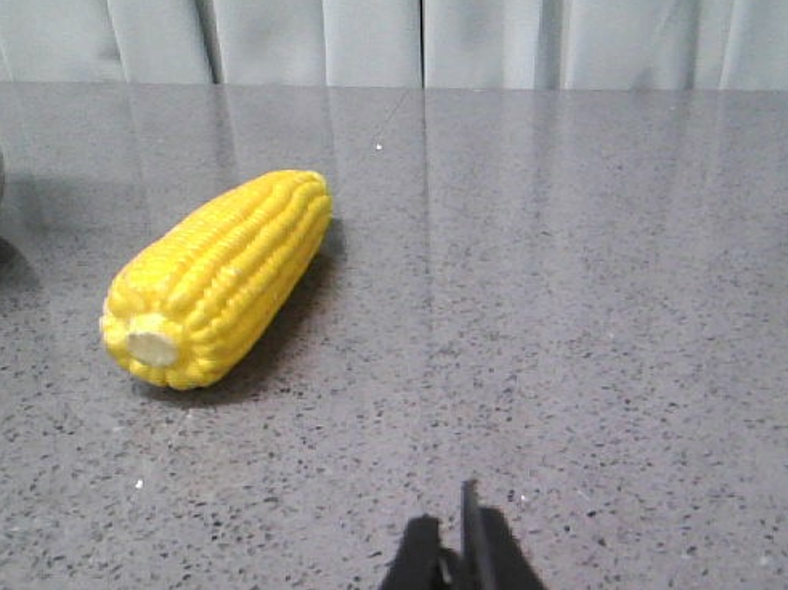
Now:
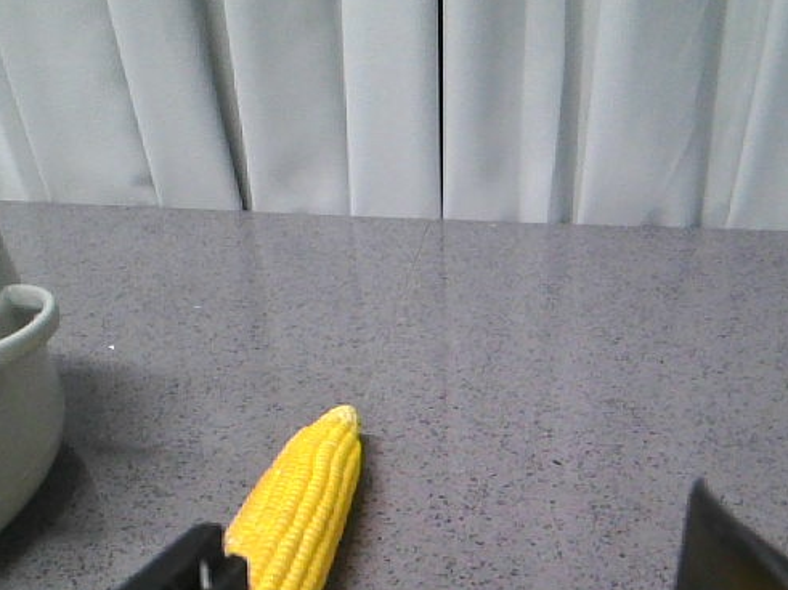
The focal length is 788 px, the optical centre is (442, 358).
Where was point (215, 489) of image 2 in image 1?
hidden
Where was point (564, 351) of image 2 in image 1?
[552, 165]
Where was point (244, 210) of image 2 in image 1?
[215, 83]
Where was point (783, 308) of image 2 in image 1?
[783, 136]
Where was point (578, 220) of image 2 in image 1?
[566, 86]
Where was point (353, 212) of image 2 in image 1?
[329, 83]
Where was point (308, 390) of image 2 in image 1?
hidden
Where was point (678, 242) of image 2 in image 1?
[669, 98]
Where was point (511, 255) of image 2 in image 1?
[495, 109]
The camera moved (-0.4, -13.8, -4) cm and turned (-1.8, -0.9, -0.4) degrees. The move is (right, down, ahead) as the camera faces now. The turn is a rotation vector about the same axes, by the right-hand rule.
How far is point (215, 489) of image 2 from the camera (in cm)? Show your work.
Same point in image 1: hidden, so can't triangulate
Depth by eye ≈ 43.6 cm
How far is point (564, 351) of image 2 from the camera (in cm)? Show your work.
Same point in image 1: (552, 165)
Lens distortion: small
Without the rotation = (552, 165) rotated by (1.8, 0.9, 0.4) degrees = (567, 139)
Parallax in y = 139 - 351 = -212 px
Pixels from centre = 139 - 358 = -219 px
Depth = (focal length × move down - pixels from centre × move ahead) / parallax = (788 × (-13.8) - (-219) × (-4)) / (-212) = (-10874.4 - 876) / (-212) = -11750.4 / (-212) = 55.4 cm
